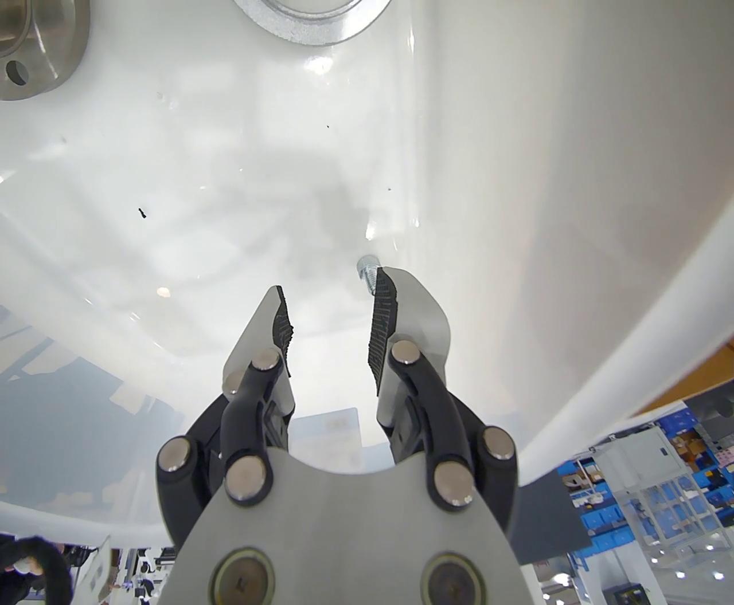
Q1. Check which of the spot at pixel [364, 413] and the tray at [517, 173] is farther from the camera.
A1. The spot at pixel [364, 413]

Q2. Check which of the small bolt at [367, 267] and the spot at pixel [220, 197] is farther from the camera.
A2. The small bolt at [367, 267]

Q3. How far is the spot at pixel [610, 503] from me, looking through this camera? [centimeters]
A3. Approx. 400.4 cm

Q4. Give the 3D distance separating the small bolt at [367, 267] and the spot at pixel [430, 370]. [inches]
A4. Approx. 3.0 in

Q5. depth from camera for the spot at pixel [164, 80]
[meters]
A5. Approx. 0.082 m

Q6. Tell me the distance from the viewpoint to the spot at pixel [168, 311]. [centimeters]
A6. Approx. 15.4 cm

